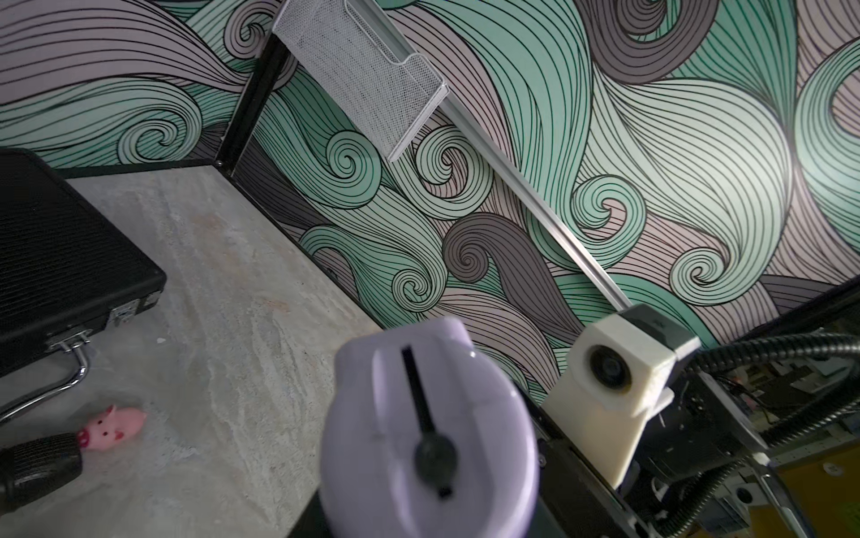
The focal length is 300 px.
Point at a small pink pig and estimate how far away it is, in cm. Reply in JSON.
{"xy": [118, 424], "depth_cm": 28.4}
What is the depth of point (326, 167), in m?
0.65
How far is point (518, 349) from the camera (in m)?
0.73
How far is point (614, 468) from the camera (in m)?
0.15
